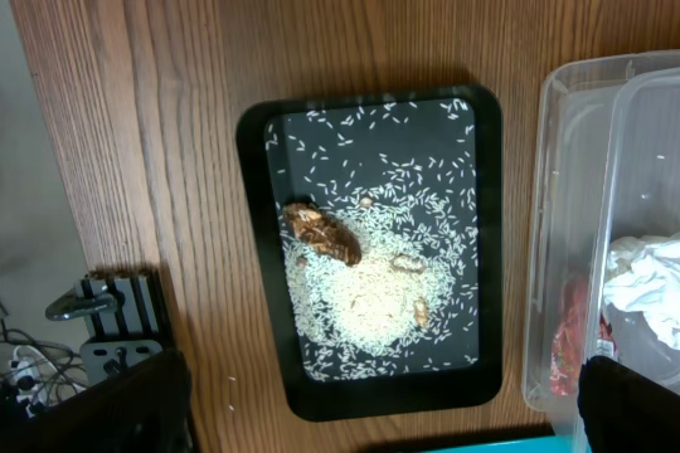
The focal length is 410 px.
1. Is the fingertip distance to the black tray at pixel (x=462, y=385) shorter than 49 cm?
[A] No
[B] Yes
[B] Yes
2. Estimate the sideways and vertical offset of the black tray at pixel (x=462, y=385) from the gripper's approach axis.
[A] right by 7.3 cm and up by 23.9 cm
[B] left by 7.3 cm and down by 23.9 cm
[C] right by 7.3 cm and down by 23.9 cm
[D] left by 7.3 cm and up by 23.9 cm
[C] right by 7.3 cm and down by 23.9 cm
